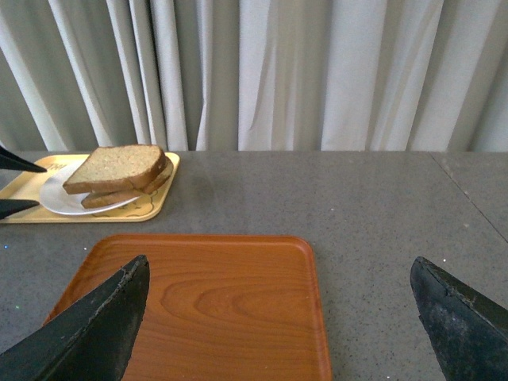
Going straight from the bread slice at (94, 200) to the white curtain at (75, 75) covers 30.2 cm.
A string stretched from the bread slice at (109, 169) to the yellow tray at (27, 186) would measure 22.9 cm.
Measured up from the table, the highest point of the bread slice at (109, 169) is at 8.2 cm.
